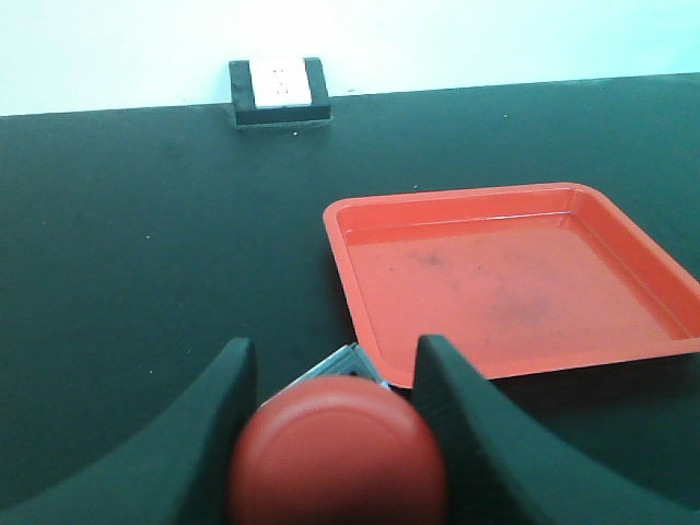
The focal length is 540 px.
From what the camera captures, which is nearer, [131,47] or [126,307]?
[126,307]

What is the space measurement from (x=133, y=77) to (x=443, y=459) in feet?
2.800

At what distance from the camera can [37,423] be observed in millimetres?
403

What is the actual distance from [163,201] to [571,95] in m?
0.719

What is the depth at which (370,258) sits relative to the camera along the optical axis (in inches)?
22.35

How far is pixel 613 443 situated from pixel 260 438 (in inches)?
15.79

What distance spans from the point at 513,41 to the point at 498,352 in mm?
666

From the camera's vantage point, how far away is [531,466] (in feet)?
0.234

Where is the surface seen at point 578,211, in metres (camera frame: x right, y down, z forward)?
(0.282, -0.033, 0.643)

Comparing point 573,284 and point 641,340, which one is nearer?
point 641,340

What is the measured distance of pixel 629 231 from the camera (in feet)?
1.888

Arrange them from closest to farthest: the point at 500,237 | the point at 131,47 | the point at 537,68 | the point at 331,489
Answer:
the point at 331,489 → the point at 500,237 → the point at 131,47 → the point at 537,68

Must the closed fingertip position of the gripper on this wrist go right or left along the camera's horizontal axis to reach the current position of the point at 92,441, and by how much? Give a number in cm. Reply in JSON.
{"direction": "left", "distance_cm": 17.9}

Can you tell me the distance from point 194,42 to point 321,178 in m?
0.315

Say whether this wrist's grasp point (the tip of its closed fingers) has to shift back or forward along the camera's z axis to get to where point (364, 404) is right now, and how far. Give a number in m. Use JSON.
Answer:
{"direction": "back", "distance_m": 0.026}

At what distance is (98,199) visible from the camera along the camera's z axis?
2.128 ft

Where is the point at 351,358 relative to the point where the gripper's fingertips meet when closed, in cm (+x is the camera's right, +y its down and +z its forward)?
(0.8, 5.3, 25.8)

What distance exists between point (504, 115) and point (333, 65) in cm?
29.2

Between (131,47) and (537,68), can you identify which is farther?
(537,68)

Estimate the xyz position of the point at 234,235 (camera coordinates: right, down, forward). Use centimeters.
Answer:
(-11.6, -0.4, 59.8)

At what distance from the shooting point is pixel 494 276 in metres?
0.552

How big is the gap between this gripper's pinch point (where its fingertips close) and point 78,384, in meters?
0.384

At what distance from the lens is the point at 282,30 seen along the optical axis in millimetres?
839

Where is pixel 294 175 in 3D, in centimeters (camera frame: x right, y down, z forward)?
(-5.9, -8.4, 70.9)

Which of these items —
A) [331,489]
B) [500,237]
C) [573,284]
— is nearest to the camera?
[331,489]

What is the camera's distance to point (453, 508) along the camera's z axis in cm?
9.2

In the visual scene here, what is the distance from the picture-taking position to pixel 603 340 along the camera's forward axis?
486mm
